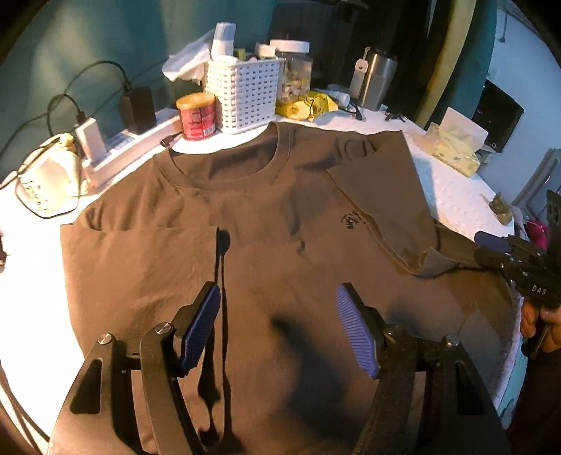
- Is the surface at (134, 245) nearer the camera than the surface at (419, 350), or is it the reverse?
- Should be the surface at (419, 350).
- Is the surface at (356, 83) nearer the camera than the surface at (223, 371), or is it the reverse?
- Should be the surface at (223, 371).
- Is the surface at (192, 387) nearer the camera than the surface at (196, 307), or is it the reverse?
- Should be the surface at (196, 307).
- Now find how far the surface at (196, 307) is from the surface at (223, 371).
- Best guess: 7.3 centimetres.
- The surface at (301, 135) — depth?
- About 28.7 centimetres.
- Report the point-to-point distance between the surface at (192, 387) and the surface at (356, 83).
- They're about 57.5 centimetres apart.
